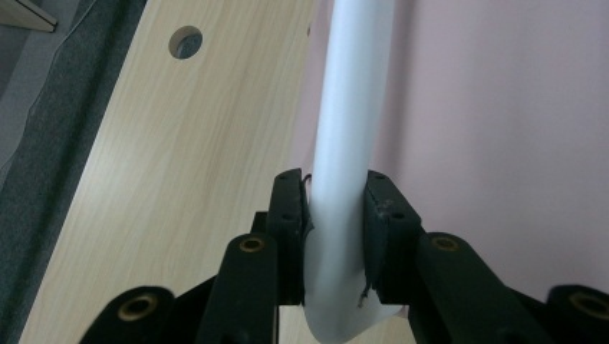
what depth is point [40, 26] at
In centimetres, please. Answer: about 133.8 centimetres
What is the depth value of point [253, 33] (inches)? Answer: about 15.5 inches
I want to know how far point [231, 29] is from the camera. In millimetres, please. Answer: about 402 millimetres
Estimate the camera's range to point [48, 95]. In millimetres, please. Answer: about 1295 millimetres
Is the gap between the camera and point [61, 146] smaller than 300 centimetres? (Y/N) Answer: Y
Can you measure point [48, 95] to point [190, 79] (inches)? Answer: about 51.3 inches
